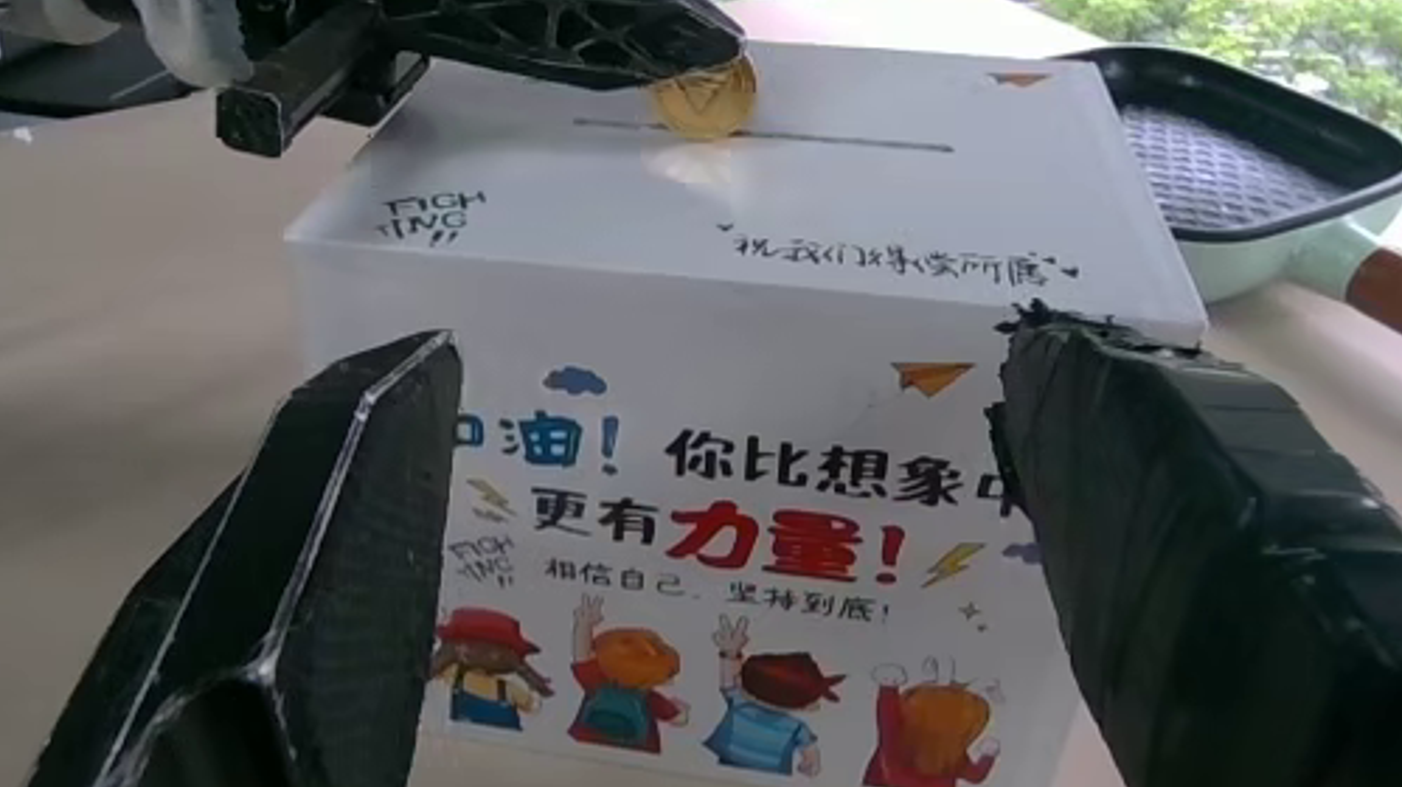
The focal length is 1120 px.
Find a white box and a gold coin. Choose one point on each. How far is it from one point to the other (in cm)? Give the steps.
White box: pixel (782, 445), depth: about 20.6 cm
Gold coin: pixel (706, 99), depth: about 23.1 cm
Offset in the image plane: about 6.9 cm
Depth offset = 23.1 - 20.6 = 2.5 cm
Distance = sqrt(offset in the image plane^2 + depth offset^2) = sqrt(6.9^2 + 2.5^2) = 7.3 cm
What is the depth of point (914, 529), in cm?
20.8
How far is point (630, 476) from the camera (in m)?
0.218
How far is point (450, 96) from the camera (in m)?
0.246
